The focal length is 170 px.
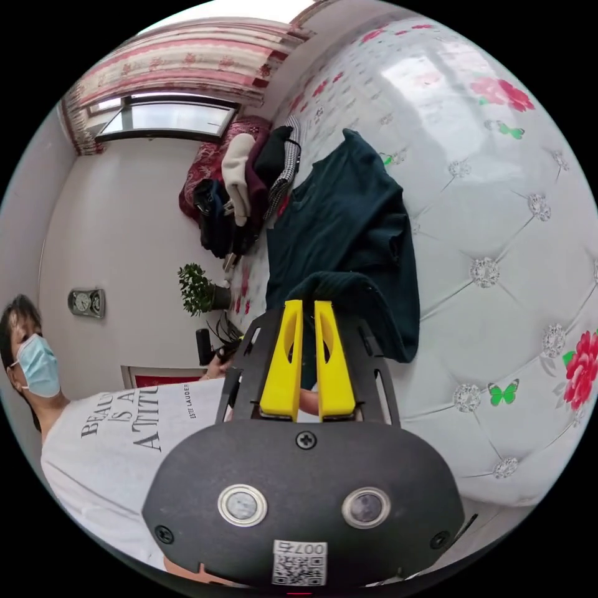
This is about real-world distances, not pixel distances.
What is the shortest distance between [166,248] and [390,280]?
5.721 feet

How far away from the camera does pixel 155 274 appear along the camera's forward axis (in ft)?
4.011

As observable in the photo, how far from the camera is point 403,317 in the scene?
0.189 meters

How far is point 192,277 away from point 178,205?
0.860 m

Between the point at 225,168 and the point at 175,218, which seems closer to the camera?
the point at 225,168

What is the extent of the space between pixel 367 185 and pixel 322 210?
12.4 centimetres

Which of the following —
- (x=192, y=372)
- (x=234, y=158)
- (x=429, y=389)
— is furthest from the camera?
(x=192, y=372)

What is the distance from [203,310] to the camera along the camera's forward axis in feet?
3.654

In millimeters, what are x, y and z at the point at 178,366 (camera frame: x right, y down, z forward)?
(-1192, 594, 1401)

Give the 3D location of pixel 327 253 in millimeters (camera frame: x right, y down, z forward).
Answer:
(50, -94, 309)

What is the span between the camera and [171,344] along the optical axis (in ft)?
4.446

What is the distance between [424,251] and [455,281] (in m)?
0.052

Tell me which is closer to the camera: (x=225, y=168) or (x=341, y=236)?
(x=341, y=236)

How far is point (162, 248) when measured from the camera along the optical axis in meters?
1.227

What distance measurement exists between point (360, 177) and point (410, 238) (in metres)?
0.154

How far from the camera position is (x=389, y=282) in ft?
0.683

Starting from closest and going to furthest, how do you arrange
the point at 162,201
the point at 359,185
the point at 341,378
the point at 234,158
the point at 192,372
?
1. the point at 341,378
2. the point at 359,185
3. the point at 234,158
4. the point at 162,201
5. the point at 192,372

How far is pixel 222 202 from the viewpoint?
615 millimetres

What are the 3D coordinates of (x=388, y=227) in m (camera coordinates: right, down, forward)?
(0.113, -0.101, 0.197)

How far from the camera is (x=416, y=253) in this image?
18.0 cm

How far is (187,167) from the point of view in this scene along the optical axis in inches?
45.75

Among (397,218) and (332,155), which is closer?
(397,218)

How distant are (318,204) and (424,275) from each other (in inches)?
11.29
